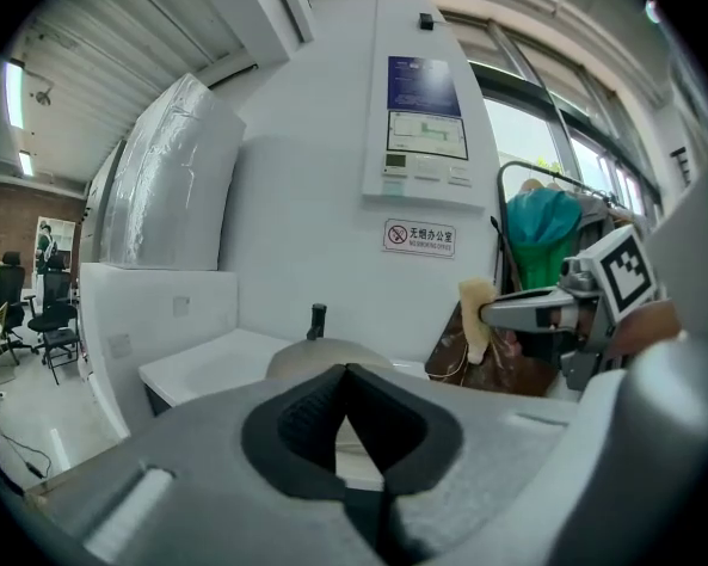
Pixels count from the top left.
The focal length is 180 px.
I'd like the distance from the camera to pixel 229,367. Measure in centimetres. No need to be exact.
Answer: Approx. 41 cm
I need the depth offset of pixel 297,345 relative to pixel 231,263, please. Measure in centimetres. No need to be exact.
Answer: Approx. -23 cm
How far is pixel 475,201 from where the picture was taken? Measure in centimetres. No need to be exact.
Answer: Approx. 52 cm
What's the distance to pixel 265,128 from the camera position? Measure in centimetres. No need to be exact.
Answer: Approx. 66 cm
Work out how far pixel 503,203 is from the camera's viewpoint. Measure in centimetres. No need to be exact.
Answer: Approx. 49 cm
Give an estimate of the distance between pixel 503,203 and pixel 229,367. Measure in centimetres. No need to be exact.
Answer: Approx. 99 cm
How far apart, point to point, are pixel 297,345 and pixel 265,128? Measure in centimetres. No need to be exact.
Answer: Approx. 99 cm
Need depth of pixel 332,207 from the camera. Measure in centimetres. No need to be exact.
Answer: Approx. 62 cm
